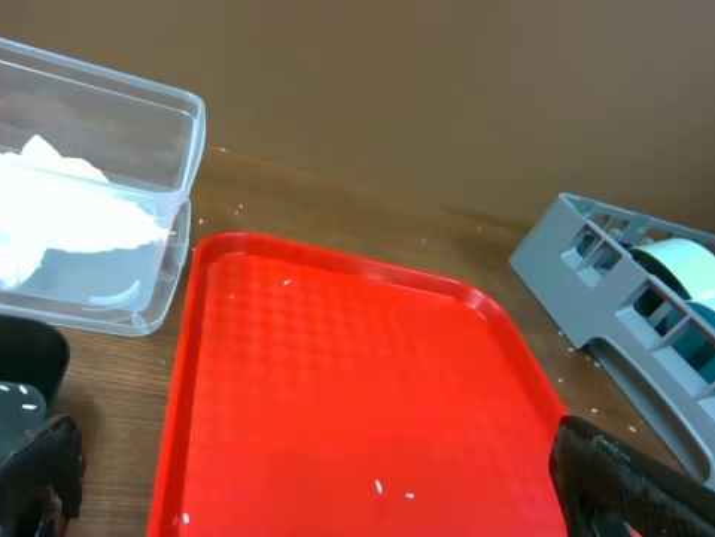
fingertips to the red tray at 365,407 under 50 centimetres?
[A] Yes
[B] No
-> [A]
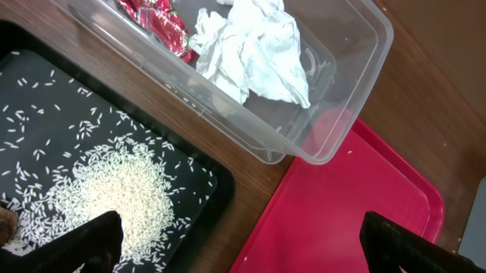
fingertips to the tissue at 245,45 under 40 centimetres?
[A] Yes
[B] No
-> [A]
